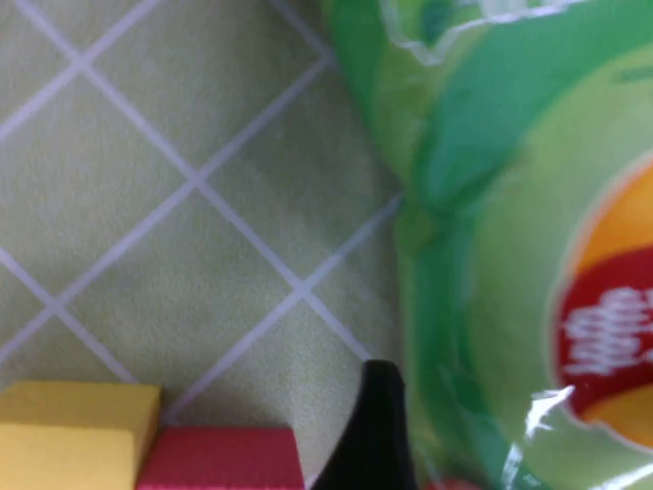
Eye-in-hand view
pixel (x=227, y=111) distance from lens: 15.7 centimeters
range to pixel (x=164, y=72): 15.5 centimeters
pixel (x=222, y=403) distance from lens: 15.7 centimeters
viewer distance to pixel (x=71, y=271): 15.2 centimeters
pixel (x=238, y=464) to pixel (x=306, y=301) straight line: 4.4 centimeters
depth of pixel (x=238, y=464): 13.4 centimeters
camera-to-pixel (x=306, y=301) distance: 15.9 centimeters
